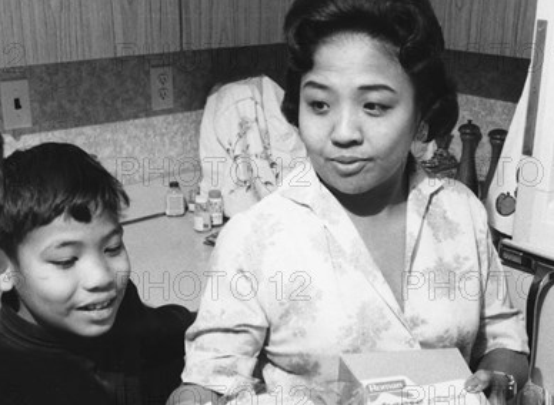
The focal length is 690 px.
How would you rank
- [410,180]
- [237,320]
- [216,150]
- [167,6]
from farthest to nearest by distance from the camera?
[216,150], [167,6], [410,180], [237,320]

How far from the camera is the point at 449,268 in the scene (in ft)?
3.52

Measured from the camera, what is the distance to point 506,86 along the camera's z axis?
2005mm

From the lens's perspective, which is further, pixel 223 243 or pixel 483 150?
pixel 483 150

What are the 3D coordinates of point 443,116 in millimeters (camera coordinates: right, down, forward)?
(260, -134, 1103)

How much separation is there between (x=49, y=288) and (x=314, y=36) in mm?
525

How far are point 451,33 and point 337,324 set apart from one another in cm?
96

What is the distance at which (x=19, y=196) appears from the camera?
3.24 feet

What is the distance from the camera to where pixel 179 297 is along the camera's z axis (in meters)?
1.43

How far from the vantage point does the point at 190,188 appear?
2.10m

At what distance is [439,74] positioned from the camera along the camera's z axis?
41.7 inches

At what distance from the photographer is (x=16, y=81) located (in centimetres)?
178

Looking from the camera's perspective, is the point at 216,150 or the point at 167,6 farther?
the point at 216,150

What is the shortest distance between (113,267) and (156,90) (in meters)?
1.11

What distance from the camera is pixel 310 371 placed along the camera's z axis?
0.99 meters

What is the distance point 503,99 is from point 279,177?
0.69 meters

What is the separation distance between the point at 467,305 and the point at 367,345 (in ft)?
0.60

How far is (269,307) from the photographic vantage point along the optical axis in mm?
975

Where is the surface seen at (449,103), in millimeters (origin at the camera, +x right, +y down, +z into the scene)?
(267, -154, 1099)

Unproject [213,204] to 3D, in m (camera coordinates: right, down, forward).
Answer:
(-0.17, 0.01, 1.84)

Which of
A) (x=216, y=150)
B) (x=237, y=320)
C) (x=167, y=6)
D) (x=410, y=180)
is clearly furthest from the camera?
(x=216, y=150)

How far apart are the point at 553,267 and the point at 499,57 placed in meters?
0.96

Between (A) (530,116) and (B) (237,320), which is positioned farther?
(A) (530,116)
